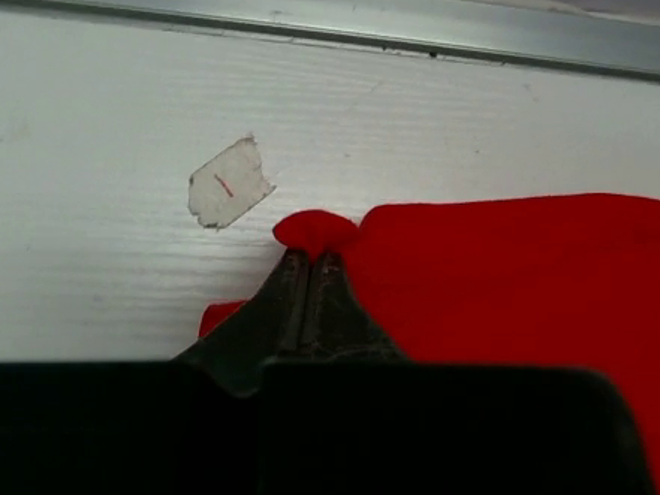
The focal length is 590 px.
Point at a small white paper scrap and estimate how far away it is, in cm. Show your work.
Position in the image: (228, 183)
Endpoints: (192, 213), (260, 161)
Size in pixels = √((260 − 192)² + (213 − 161)²) = 86 px
True size ≈ 2.7 cm
Distance from the camera = focal length × true size / size in pixels = 590 × 2.7 / 86 = 18.5 cm
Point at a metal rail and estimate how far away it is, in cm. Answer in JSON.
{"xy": [347, 14], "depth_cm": 20.9}
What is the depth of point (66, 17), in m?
0.194
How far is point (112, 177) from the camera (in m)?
0.187
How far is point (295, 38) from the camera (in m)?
0.204
